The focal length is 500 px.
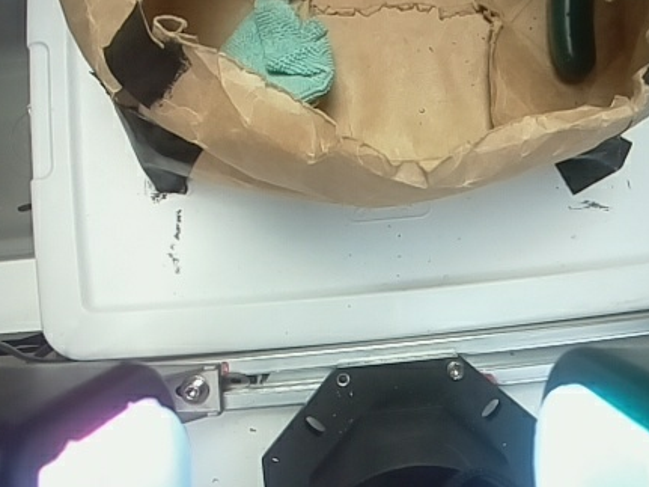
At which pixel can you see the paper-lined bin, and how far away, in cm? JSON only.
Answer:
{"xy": [381, 175], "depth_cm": 15.9}

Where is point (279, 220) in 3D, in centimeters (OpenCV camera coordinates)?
(-2.6, -1.3, 28.6)

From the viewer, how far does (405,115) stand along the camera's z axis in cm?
28.2

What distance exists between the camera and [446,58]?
282 millimetres

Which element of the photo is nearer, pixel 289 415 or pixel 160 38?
pixel 160 38

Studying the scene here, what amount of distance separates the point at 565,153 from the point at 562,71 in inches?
5.28

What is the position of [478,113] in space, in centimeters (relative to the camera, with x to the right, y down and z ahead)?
(8.8, -7.4, 27.9)

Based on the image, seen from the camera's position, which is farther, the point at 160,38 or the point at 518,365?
the point at 518,365

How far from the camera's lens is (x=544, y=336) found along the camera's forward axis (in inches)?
10.90

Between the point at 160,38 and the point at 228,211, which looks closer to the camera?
the point at 160,38

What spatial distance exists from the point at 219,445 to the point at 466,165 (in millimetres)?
219

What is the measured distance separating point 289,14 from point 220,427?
23.3 cm

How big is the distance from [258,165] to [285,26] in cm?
12.2

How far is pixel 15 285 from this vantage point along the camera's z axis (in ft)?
0.98

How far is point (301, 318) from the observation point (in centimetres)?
28.4

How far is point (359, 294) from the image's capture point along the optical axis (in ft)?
0.93

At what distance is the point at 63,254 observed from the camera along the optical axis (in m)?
0.29

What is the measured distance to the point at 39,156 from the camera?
296 millimetres

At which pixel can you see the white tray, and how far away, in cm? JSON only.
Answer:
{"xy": [381, 273], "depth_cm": 28.2}
